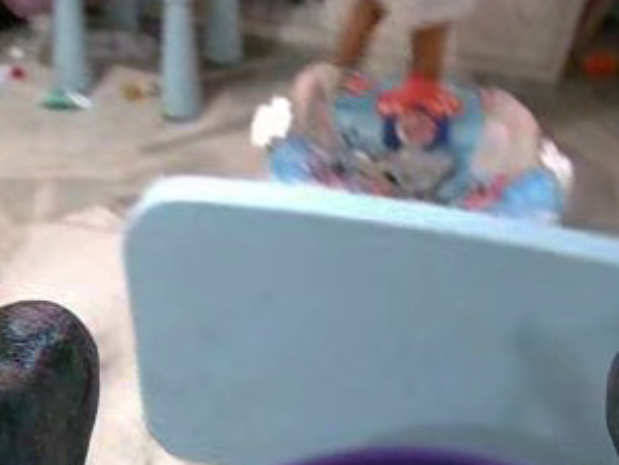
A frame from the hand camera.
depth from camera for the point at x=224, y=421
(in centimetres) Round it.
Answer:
50
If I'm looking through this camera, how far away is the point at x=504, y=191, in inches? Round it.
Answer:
42
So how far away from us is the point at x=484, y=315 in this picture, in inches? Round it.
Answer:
17
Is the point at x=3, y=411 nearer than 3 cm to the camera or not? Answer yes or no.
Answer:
No.
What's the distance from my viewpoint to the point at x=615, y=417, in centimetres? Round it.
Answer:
10
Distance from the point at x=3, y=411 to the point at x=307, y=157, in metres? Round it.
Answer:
0.98
